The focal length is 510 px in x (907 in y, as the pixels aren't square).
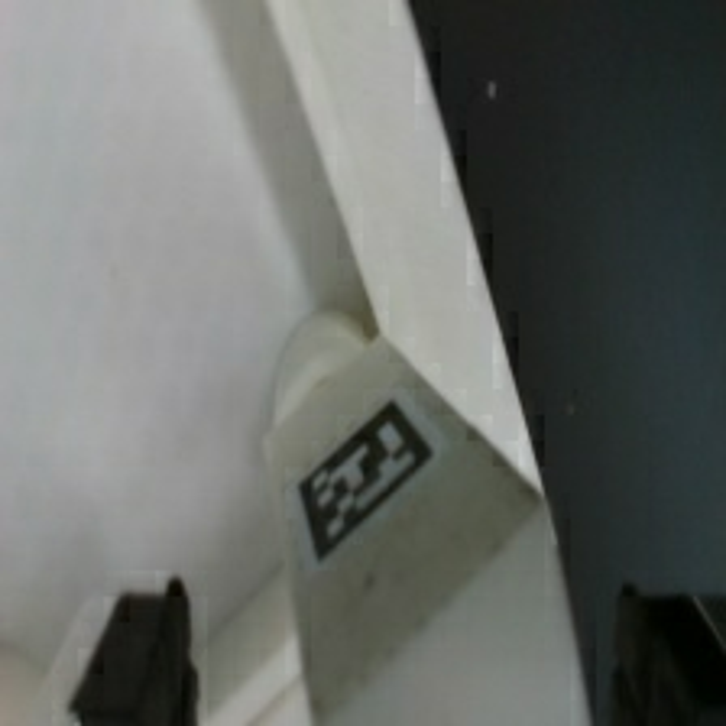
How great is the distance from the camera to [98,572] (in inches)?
6.00

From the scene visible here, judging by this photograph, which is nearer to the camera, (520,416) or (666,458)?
(520,416)

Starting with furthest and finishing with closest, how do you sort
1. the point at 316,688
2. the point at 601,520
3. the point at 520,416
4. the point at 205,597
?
1. the point at 601,520
2. the point at 205,597
3. the point at 520,416
4. the point at 316,688

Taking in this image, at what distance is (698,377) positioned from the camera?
17.7 centimetres

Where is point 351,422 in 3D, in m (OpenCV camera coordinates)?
(-0.003, 0.007, 0.100)

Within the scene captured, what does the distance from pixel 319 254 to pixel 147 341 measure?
0.050 m

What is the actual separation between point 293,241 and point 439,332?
45 mm

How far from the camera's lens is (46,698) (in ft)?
0.495

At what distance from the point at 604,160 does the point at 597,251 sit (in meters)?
0.016

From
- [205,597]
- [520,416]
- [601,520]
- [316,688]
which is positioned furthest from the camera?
[601,520]

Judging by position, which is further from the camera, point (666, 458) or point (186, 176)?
point (666, 458)

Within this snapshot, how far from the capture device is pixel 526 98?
0.153 metres

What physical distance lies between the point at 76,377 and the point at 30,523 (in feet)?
0.094

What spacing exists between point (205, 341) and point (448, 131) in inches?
3.09

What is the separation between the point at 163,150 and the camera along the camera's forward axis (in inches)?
5.38

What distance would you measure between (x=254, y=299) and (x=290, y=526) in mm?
67

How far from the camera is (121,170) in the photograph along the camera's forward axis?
0.136 metres

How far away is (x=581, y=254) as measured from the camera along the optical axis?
0.163m

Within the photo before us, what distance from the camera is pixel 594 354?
0.169 metres

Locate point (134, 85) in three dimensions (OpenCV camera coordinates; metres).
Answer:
(-0.061, -0.040, 0.133)

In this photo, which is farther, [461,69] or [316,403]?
[461,69]

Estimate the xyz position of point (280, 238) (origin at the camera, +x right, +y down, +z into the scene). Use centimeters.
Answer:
(-2.5, -1.9, 14.5)

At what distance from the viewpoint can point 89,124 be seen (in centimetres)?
13.3
